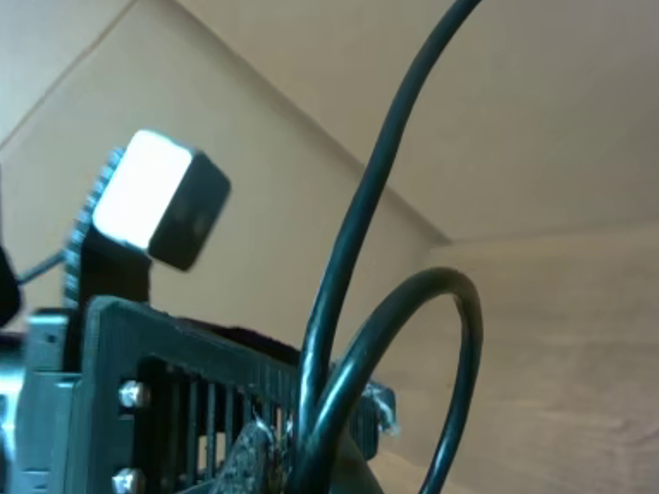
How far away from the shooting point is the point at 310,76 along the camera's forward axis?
31.45 inches

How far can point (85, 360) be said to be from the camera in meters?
0.139

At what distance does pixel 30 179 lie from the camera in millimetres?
761

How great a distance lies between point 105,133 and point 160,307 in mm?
270

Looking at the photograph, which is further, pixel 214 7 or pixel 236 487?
pixel 214 7

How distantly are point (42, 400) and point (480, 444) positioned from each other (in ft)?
2.080

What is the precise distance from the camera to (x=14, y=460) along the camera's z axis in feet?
0.483

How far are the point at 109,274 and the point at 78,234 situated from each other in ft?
0.059

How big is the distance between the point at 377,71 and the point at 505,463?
500 millimetres

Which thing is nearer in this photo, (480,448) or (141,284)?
(141,284)

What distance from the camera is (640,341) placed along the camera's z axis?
600 millimetres

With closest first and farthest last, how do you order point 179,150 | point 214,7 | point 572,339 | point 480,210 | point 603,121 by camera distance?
point 179,150 → point 603,121 → point 572,339 → point 214,7 → point 480,210

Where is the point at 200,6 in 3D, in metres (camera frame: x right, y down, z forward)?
(-0.186, -0.346, 0.797)

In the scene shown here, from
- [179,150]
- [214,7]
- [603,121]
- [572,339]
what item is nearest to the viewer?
[179,150]

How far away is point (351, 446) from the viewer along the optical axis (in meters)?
0.083

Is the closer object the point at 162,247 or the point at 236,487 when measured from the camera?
the point at 236,487

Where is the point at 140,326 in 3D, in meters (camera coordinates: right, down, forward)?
(-0.049, 0.020, 0.143)

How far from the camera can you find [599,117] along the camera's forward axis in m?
0.595

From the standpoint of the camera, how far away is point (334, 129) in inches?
34.93

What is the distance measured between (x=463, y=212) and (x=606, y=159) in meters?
0.282

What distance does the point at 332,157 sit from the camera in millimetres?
986

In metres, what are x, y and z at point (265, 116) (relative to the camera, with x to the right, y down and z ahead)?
(-0.107, -0.219, 0.936)

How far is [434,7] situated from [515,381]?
0.453 metres
